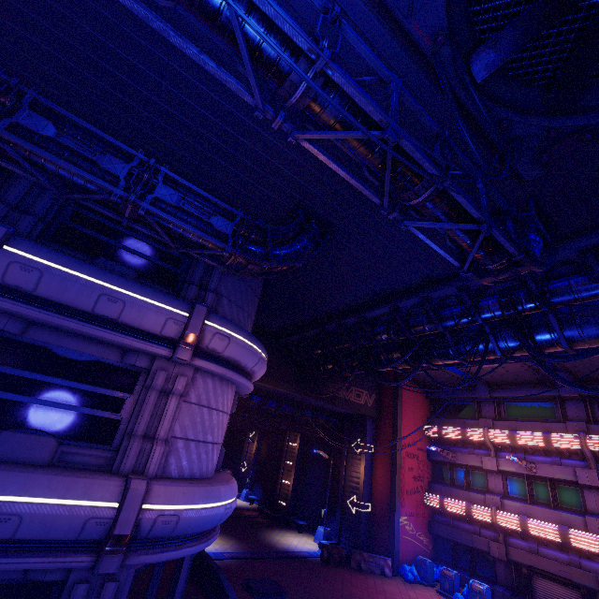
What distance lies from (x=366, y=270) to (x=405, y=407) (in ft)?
53.9

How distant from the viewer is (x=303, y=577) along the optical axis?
15898 mm

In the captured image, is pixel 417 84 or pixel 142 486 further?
pixel 142 486

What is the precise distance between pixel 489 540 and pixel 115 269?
25357mm

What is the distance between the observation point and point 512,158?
5.59m

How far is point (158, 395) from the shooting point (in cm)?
859

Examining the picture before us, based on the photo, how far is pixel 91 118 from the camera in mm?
7785

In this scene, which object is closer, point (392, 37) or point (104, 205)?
point (392, 37)

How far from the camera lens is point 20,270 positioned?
683 cm

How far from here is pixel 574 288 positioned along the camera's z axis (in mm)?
8992

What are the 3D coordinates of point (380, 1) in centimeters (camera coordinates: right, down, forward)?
(113, -417, 419)

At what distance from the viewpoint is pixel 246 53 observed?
3438 mm

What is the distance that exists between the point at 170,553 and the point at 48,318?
652cm

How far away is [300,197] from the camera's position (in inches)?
354

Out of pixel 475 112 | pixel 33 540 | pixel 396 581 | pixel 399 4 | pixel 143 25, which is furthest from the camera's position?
pixel 396 581

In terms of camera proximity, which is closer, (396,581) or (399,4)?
(399,4)

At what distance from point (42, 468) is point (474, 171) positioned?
10.8 m

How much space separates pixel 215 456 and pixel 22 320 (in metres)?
6.78

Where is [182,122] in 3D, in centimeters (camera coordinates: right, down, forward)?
(-289, -440, 743)

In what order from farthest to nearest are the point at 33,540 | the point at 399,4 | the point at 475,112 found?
1. the point at 33,540
2. the point at 475,112
3. the point at 399,4

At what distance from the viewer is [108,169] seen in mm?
6184

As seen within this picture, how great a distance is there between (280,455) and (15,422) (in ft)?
96.4

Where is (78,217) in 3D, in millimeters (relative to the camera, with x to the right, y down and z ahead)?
(-6588, -2437, 8914)
